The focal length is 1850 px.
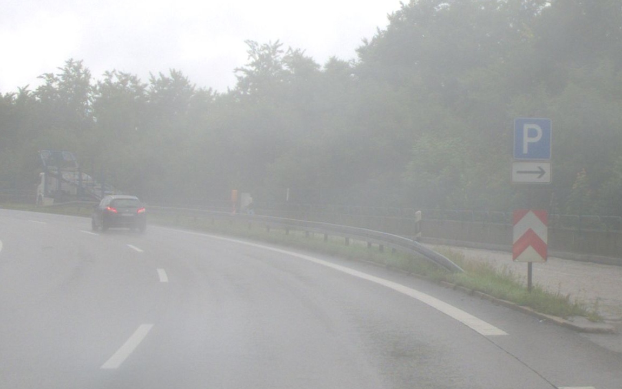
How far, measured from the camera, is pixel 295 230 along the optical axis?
26777 mm

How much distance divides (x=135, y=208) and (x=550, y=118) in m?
47.9

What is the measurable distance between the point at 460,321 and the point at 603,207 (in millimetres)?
2625

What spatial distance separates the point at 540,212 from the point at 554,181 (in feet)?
1.60

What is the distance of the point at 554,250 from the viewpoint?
1047 inches

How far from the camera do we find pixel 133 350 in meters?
18.7

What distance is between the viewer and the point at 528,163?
1043 inches

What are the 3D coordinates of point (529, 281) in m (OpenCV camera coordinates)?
(3.15, 1.24, 26.60)

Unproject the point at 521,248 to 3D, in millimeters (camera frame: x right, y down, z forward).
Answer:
(3040, 765, 26665)

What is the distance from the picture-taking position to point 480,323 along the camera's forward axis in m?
26.6

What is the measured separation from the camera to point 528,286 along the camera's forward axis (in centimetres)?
2677

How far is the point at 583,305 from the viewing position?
23.0 m

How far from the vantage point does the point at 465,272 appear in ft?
109

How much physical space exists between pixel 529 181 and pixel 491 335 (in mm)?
2264

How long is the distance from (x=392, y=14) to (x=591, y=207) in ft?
13.0

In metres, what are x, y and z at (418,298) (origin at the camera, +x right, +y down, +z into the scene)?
(1.55, 1.50, 26.74)

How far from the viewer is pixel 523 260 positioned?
26672 mm
